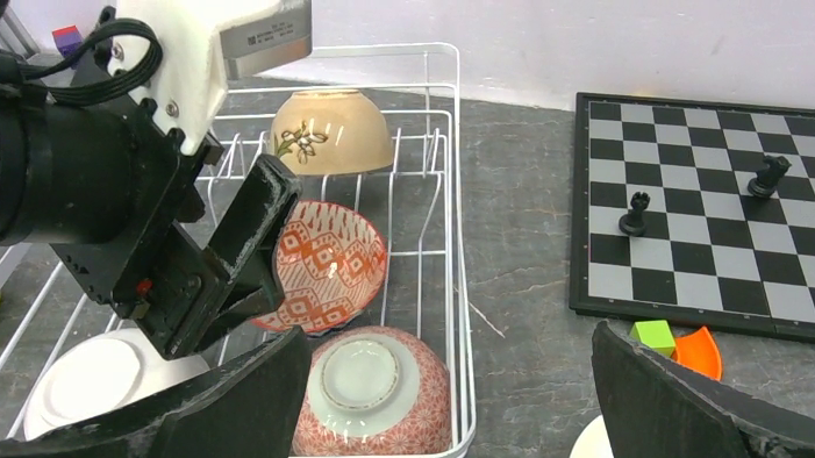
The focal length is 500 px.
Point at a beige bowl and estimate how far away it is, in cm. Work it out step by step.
Pixel: (331, 140)
Endpoints: (271, 134), (387, 130)
Size in pixels = √((387 - 271)² + (134 - 130)²) = 116 px
Real size ≈ 9.9 cm
Distance = focal length × real size / size in pixels = 500 × 9.9 / 116 = 42.7 cm
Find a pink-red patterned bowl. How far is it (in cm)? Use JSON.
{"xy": [376, 406], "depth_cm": 29.1}
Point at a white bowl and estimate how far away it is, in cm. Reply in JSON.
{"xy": [113, 371], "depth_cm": 31.0}
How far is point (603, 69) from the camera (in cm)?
59.0
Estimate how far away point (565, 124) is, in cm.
59.1
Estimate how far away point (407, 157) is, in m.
0.56
